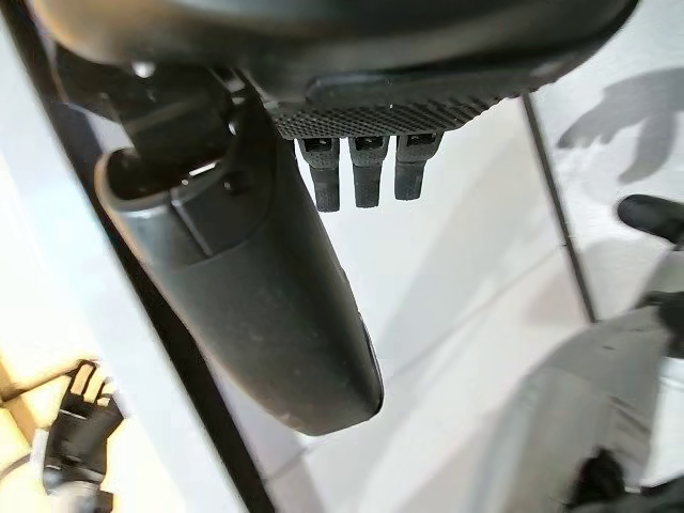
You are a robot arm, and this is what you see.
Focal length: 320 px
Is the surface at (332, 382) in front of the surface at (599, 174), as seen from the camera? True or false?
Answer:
True
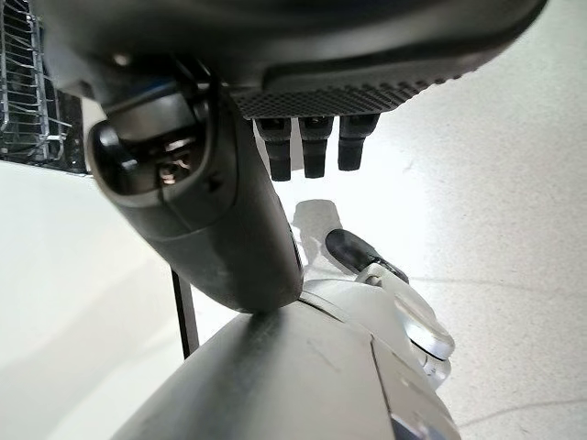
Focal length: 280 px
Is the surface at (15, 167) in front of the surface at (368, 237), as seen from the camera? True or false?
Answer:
True
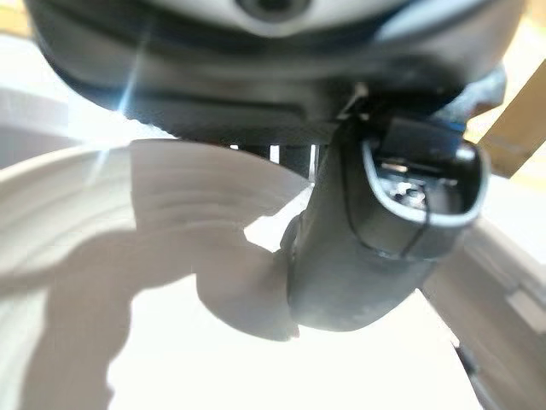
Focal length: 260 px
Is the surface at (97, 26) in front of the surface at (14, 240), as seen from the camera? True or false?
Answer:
True
